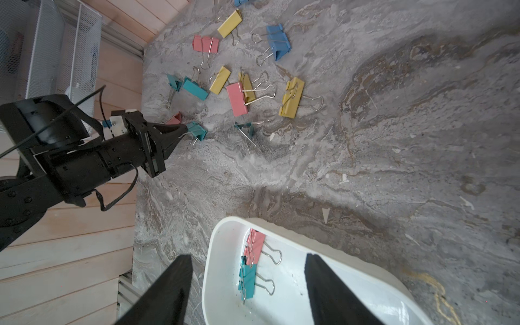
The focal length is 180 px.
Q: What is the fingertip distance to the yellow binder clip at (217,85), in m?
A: My estimate: 0.342 metres.
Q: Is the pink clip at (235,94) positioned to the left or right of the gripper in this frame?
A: Pretty sure it's left.
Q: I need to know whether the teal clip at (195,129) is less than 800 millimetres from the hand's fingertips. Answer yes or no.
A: yes
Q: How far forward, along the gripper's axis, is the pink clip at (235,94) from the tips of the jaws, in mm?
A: Roughly 266 millimetres ahead of the tips.
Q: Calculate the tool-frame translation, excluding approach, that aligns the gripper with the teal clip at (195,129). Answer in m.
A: Go 0.124 metres left and 0.037 metres down.
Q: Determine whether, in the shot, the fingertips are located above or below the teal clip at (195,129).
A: The fingertips appear below the teal clip at (195,129) in the shot.
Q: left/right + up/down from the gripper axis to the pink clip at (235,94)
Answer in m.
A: It's 0.027 metres left and 0.043 metres up.
